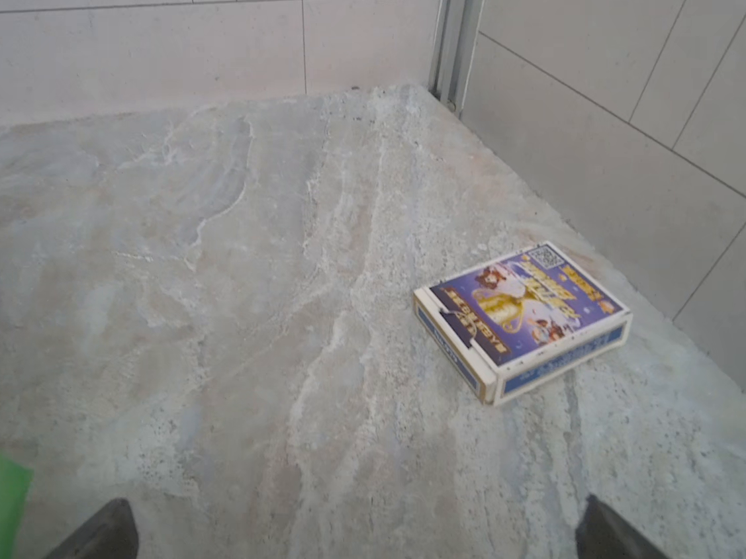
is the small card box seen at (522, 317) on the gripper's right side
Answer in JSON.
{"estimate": true}

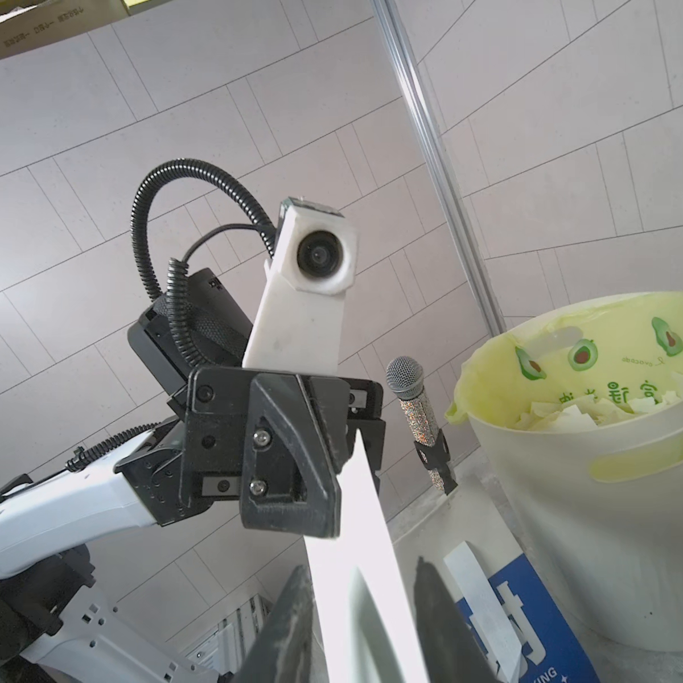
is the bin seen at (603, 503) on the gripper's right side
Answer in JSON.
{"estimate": true}

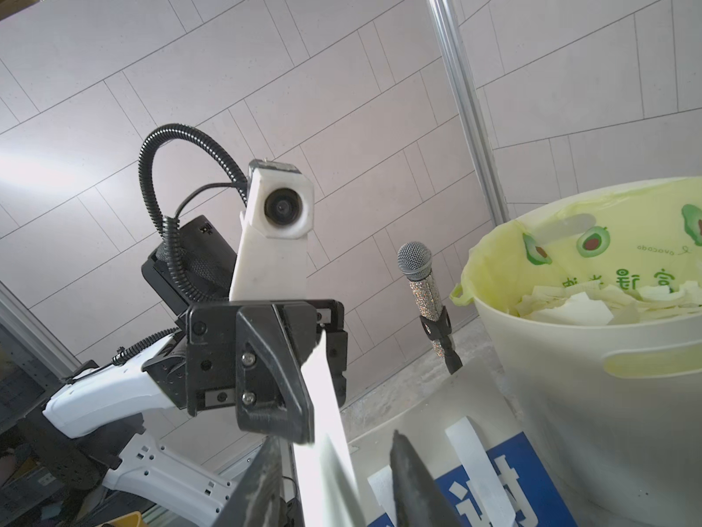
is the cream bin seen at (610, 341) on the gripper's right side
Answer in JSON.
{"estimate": true}

